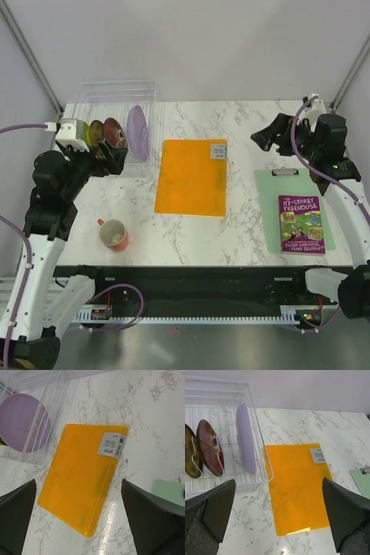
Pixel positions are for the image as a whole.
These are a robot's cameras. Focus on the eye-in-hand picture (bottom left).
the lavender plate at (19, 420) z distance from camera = 49.9 cm
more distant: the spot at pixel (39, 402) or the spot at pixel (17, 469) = the spot at pixel (17, 469)
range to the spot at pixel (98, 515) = 40.6 cm
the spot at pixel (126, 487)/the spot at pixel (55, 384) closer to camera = the spot at pixel (126, 487)
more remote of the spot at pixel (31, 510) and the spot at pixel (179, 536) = the spot at pixel (31, 510)
